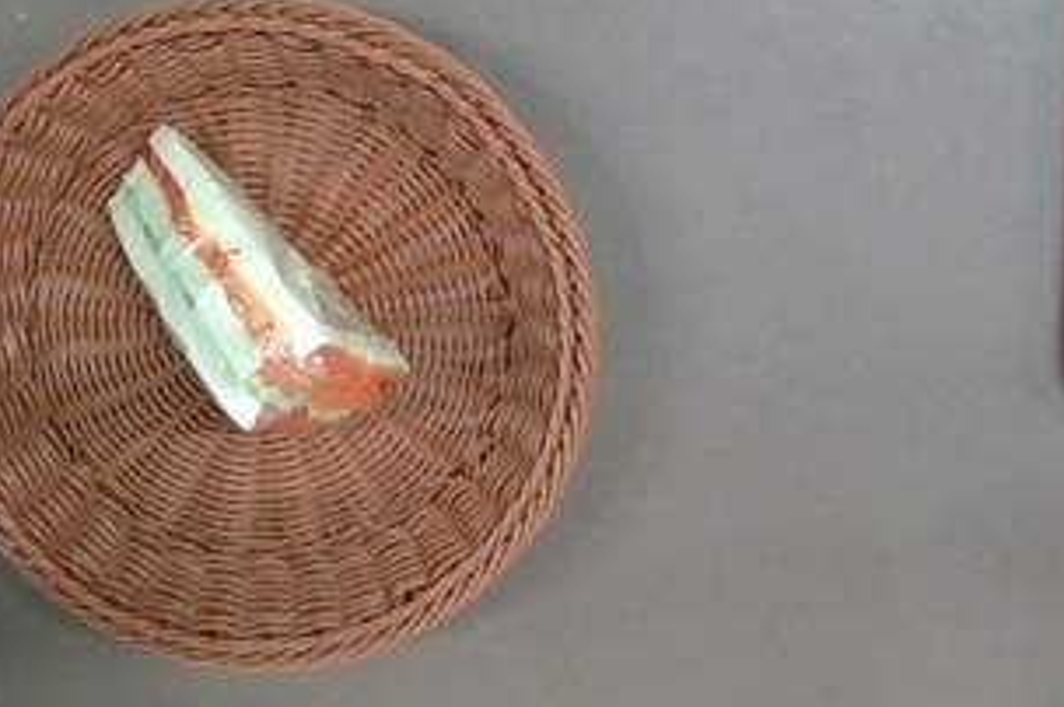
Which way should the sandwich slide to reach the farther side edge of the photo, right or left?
right
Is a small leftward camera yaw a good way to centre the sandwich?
yes
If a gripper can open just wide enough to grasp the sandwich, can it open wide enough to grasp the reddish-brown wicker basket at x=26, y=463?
no
